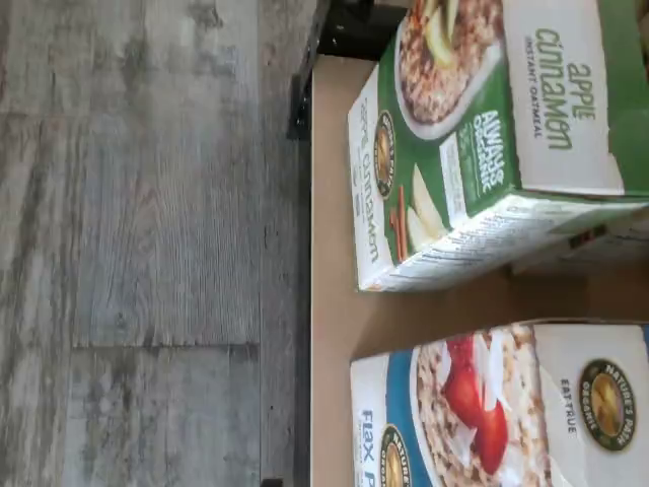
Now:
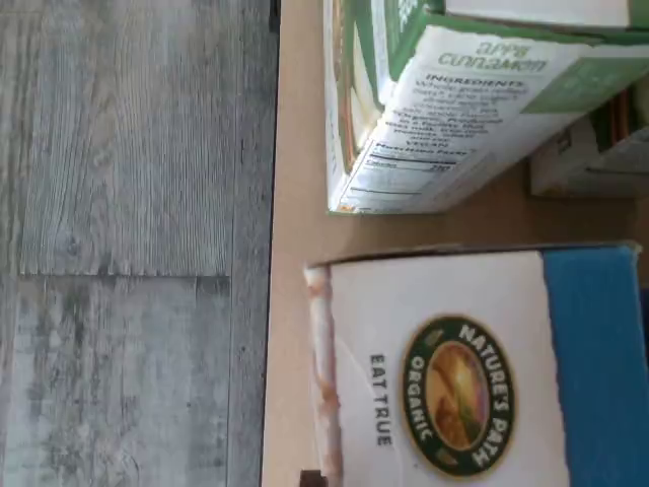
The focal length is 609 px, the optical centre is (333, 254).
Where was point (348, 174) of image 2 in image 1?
[395, 265]
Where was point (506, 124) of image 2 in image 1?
[530, 239]
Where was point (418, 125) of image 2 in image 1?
[471, 240]
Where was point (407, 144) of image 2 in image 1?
[455, 249]
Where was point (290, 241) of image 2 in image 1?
[327, 315]
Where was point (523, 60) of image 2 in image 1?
[558, 210]
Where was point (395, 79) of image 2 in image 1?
[471, 216]
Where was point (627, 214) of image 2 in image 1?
[581, 290]
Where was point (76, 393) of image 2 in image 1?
[125, 452]
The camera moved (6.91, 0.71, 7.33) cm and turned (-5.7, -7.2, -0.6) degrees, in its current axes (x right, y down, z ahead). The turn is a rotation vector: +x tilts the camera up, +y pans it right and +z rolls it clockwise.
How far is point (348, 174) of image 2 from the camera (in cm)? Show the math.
Same point in image 1: (395, 265)
Lens distortion: small
Corrected for the turn = (395, 265) rotated by (5.7, 7.2, 0.6) degrees = (474, 205)
Parallax in x = 474 − 348 = 126 px
Pixels from centre = 474 − 333 = 141 px
Depth = (focal length × move right − pixels from centre × move ahead) / parallax = (609 × 6.91 − 141 × 7.33) / 126 = (4208.19 − 1033.53) / 126 = 3174.66 / 126 = 25.2 cm
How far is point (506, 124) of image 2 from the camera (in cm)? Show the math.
Same point in image 1: (530, 239)
Lens distortion: small
Corrected for the turn = (530, 239) rotated by (5.7, 7.2, 0.6) degrees = (621, 178)
Parallax in x = 621 − 506 = 115 px
Pixels from centre = 621 − 333 = 288 px
Depth = (focal length × move right − pixels from centre × move ahead) / parallax = (609 × 6.91 − 288 × 7.33) / 115 = (4208.19 − 2111.04) / 115 = 2097.15 / 115 = 18.2 cm
